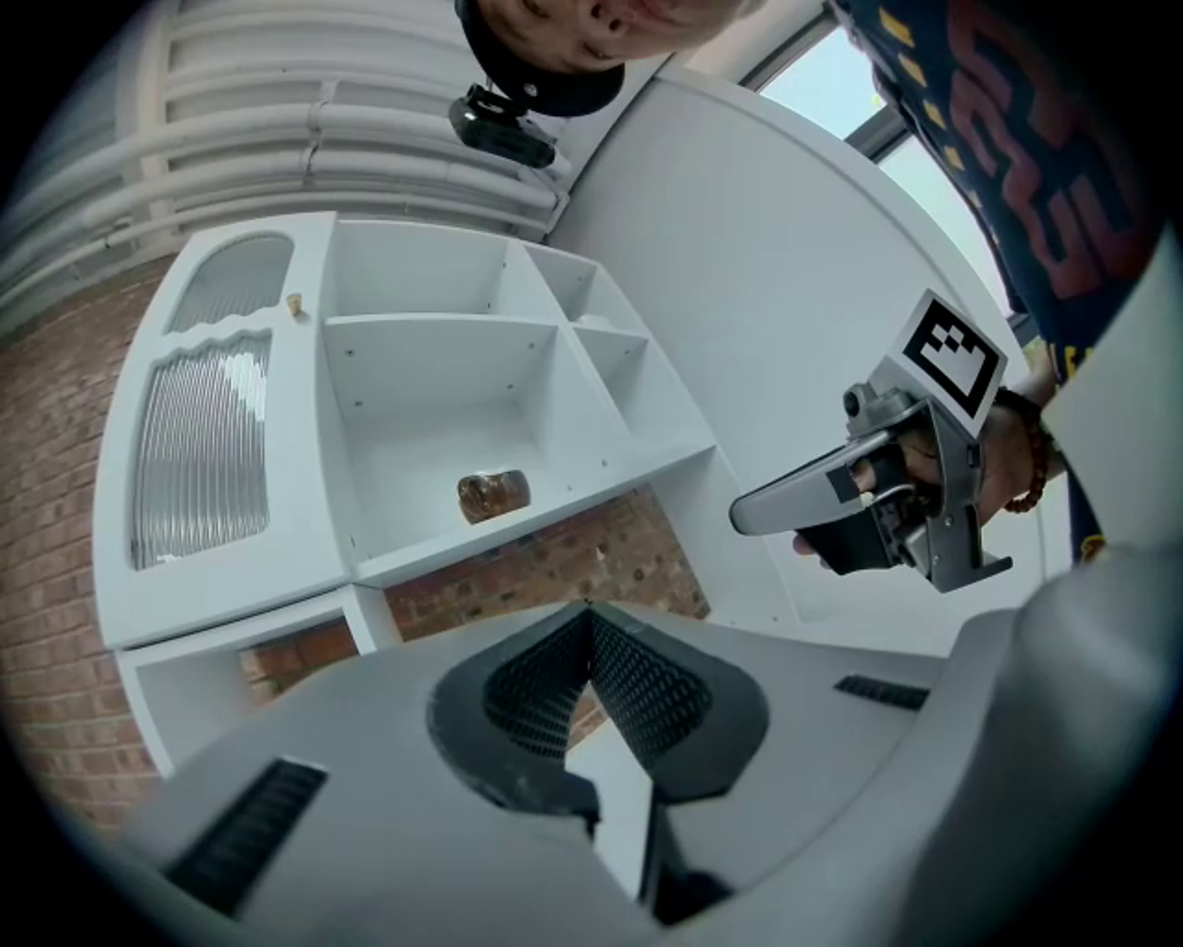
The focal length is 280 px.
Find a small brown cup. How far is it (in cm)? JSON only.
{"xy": [494, 494], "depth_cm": 34.8}
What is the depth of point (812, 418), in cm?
68.9
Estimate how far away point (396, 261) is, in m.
0.457
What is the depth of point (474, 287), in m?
0.632
